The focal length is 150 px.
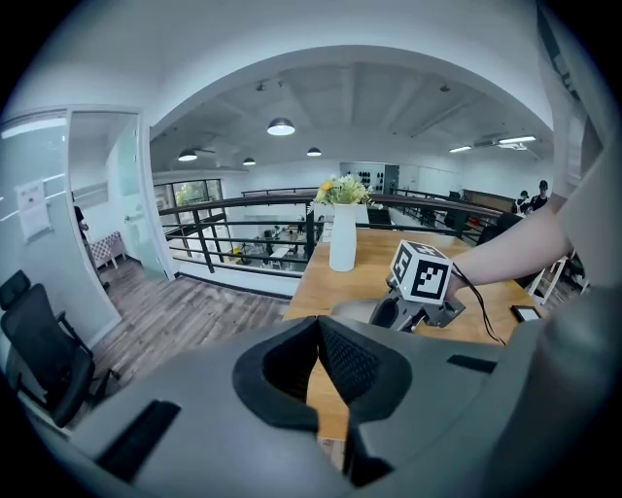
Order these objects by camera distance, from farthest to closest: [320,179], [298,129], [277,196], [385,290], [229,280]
[320,179]
[298,129]
[229,280]
[277,196]
[385,290]

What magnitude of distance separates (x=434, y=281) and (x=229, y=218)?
790.1 centimetres

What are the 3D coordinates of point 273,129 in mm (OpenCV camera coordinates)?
(-730, -2172, 2231)

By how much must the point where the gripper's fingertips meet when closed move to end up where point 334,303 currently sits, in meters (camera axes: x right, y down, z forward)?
(0.053, 0.107, 0.291)

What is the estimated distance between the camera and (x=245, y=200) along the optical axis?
1.24m

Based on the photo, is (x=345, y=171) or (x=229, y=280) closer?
(x=229, y=280)

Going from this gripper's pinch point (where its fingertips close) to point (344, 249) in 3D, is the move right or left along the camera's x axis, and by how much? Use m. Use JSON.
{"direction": "right", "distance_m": 0.102}

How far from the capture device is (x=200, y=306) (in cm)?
129.4

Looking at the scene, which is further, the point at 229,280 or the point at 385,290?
the point at 229,280

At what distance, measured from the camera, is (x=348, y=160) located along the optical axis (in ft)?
19.51

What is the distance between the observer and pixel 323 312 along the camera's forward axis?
37.5 cm

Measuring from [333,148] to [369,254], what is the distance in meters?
6.64

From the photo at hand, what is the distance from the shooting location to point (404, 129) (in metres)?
4.49

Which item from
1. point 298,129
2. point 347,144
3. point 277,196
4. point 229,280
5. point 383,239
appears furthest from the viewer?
point 347,144

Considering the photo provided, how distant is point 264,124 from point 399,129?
5309mm

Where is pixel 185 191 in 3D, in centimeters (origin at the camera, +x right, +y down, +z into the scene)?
(-479.2, -212.2, 427.2)

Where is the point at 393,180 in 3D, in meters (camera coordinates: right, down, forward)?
(4.167, -3.522, 6.747)

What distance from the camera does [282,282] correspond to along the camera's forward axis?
153.7 cm

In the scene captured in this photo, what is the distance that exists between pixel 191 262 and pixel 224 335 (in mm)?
1341

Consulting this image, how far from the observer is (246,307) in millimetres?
1361

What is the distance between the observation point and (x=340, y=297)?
42.3 cm

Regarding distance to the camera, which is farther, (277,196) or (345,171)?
(345,171)

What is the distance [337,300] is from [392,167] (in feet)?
27.65

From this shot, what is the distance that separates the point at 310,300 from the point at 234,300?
54.62 inches

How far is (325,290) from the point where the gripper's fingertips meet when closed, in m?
0.35

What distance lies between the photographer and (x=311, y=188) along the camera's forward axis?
6.65 m

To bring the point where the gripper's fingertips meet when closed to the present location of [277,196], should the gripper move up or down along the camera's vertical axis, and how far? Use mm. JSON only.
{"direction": "up", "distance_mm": 489}
